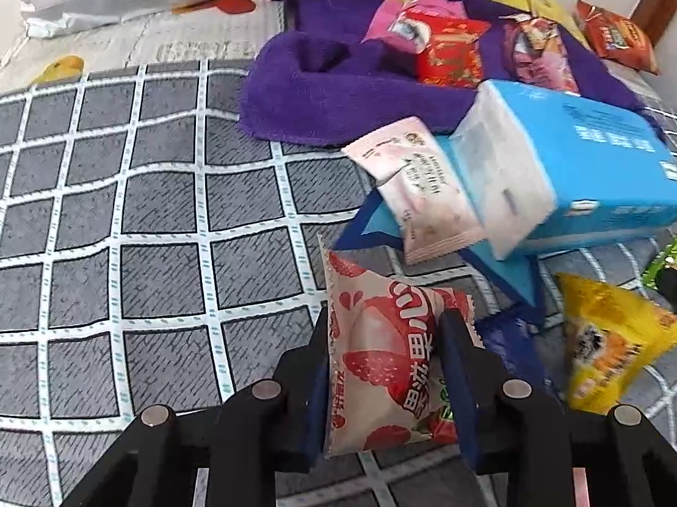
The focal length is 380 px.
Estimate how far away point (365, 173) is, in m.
0.20
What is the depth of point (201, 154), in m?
0.17
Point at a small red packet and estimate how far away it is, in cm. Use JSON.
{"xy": [615, 37], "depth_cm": 47.3}
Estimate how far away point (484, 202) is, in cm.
19.9
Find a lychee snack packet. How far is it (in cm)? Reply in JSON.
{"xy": [387, 392], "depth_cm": 9.9}
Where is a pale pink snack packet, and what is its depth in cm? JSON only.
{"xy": [418, 183], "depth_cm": 17.5}
